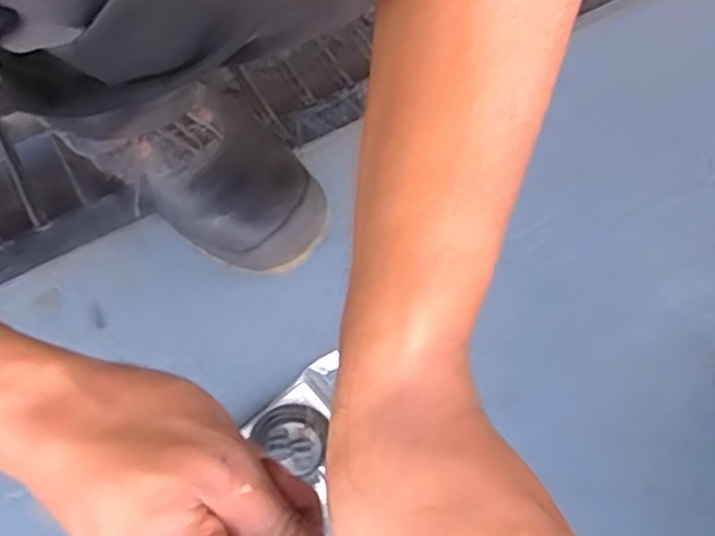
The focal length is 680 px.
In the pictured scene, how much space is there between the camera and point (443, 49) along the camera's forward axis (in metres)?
0.22

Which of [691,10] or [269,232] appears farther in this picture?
[691,10]

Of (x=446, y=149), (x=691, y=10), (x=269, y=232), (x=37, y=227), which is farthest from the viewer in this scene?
(x=691, y=10)

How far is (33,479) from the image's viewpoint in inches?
9.21

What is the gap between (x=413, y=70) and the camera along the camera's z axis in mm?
232

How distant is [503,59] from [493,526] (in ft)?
0.46

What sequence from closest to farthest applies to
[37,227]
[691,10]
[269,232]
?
[269,232] < [37,227] < [691,10]

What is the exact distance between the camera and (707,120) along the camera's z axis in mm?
880

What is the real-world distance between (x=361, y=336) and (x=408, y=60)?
96 mm

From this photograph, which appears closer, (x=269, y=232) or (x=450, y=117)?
(x=450, y=117)

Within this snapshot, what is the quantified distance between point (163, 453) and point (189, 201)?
325 millimetres

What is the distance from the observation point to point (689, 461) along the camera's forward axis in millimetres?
557

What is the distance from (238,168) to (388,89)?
0.30 metres

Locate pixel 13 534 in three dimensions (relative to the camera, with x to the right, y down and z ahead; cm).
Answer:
(-24.7, 19.1, 47.8)

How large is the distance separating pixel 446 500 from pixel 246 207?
1.198ft

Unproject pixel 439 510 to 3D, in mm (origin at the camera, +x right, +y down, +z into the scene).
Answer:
(22, 65, 183)

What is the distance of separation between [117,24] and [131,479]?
146mm

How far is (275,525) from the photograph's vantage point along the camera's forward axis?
0.756 ft

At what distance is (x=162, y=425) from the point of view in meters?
0.23

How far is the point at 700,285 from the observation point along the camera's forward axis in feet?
1.91

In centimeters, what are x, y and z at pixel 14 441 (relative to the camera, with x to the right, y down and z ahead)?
(-11.7, 5.9, 22.9)

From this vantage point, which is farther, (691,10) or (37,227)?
(691,10)

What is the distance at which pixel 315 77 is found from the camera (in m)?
0.65
